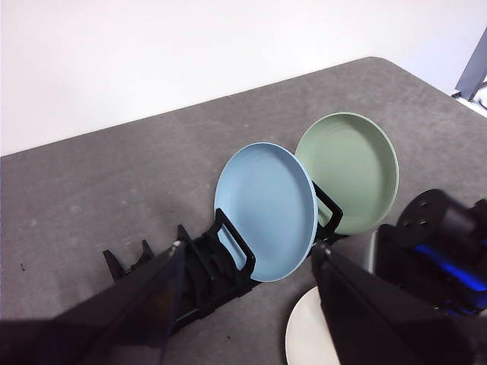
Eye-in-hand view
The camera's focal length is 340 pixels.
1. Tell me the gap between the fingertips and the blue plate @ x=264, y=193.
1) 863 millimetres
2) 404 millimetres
2
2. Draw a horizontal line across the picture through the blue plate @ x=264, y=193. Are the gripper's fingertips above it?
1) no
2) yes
1
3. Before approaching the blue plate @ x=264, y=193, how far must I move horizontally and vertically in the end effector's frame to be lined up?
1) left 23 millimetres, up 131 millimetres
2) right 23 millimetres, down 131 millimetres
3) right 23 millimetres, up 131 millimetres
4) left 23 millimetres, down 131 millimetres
2
